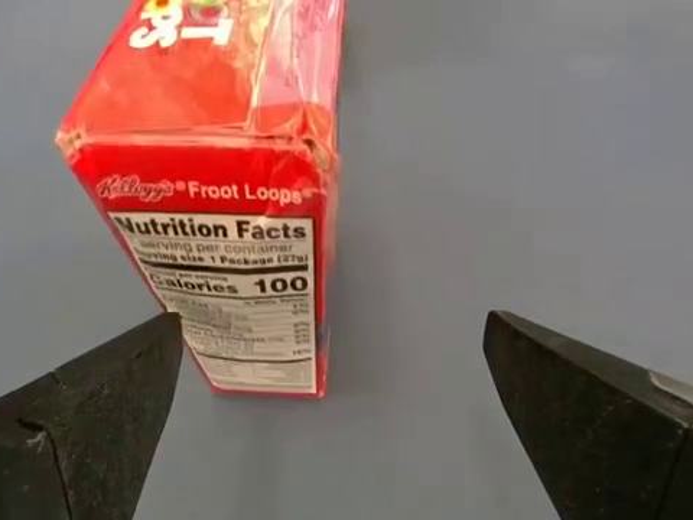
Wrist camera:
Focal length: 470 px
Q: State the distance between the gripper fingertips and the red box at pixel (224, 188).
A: 1.9 inches
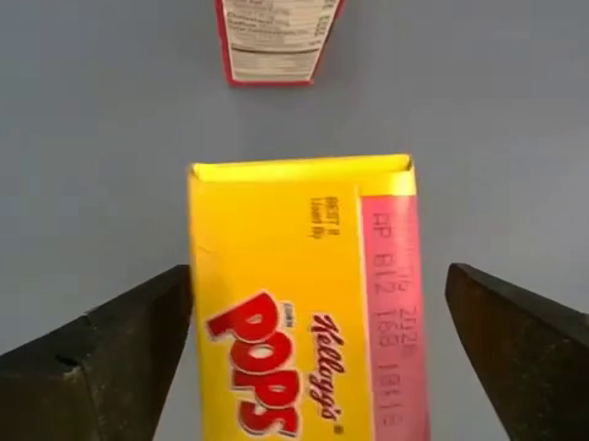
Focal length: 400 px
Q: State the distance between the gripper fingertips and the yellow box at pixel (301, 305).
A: 1.5 inches
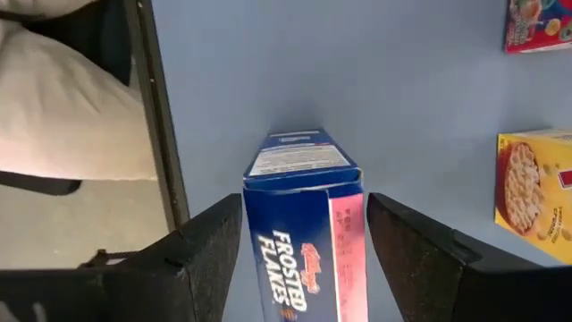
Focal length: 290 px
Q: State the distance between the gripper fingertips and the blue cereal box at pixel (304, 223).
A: 0.5 inches
